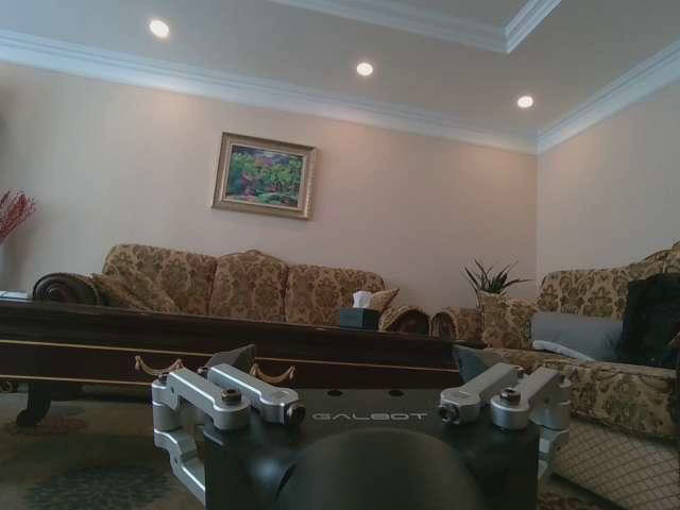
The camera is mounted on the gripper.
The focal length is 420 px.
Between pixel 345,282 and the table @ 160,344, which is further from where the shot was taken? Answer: Pixel 345,282.
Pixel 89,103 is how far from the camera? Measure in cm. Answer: Approximately 322.7 cm.
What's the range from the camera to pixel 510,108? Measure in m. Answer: Approximately 3.611 m.
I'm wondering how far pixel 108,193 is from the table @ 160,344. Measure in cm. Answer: Approximately 247.1 cm.
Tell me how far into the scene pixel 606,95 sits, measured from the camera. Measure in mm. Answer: Approximately 3233 mm.
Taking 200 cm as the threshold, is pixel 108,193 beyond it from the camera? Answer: Yes.
